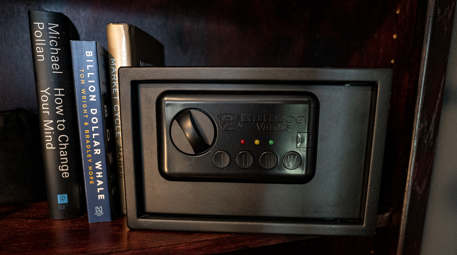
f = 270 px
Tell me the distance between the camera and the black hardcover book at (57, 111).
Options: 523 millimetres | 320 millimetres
320 millimetres
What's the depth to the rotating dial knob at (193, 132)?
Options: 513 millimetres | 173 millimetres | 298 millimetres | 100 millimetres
298 millimetres
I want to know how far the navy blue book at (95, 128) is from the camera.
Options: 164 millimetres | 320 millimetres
320 millimetres
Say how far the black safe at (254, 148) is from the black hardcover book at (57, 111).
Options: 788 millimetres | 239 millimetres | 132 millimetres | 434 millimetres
239 millimetres
